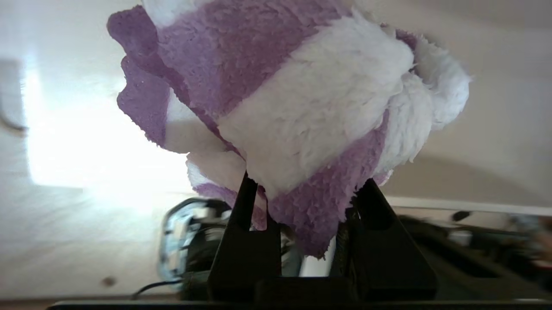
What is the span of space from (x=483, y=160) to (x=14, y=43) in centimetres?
71.7

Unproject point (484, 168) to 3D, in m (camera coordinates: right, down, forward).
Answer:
(0.401, 0.018, 0.535)

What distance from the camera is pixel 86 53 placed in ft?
0.964

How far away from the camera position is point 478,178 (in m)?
0.543

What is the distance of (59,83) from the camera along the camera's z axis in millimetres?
296

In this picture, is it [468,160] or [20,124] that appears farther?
[468,160]

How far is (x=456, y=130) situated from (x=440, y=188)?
0.113 metres

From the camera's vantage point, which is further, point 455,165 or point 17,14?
point 455,165

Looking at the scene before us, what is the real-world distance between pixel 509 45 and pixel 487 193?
0.278 m

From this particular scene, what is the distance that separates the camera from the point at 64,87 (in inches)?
11.65

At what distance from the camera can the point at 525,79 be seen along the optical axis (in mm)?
493

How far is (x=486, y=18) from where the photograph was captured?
450mm

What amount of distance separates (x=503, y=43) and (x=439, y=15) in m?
0.136

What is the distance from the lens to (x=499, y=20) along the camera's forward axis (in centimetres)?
45.3

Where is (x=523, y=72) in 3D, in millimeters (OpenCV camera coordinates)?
(434, -153, 489)

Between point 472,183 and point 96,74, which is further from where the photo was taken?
point 472,183

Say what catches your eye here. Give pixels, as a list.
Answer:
- towel (302,99)

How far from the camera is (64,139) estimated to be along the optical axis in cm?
29.8
